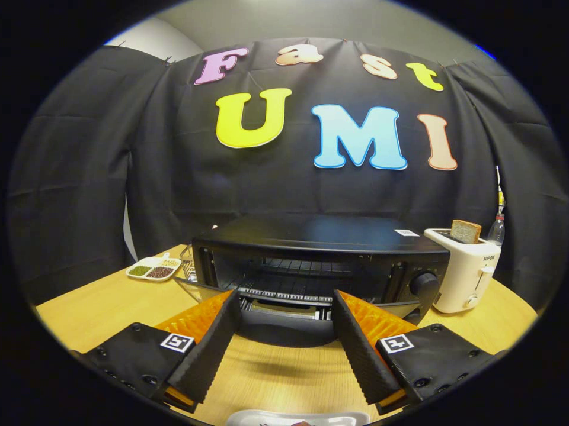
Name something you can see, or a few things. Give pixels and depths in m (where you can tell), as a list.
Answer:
- wire rack (293, 283)
- table (85, 307)
- bottle (496, 227)
- white pop-up toaster (461, 272)
- black toaster oven (315, 248): 0.206 m
- white plate (298, 419)

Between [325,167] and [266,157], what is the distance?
222 mm

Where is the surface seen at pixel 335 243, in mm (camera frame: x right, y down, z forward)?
(60, 41, 220)

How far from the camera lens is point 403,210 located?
2.109 feet

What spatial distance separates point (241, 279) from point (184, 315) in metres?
0.266

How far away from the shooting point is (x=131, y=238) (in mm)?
779

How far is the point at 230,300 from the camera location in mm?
122

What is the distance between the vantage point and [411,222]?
64.1 cm

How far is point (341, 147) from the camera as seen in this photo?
2.160 feet

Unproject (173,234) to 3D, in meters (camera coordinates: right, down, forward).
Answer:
(-0.502, 0.106, 0.772)

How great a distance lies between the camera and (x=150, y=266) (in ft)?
1.529

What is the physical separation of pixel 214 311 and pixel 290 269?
1.105 ft

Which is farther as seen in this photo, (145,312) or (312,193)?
(312,193)

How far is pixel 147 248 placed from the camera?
79.2cm

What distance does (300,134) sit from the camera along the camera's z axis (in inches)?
26.65

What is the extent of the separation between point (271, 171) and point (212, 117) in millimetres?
414

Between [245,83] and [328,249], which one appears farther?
[245,83]

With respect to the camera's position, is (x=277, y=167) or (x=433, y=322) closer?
(x=433, y=322)
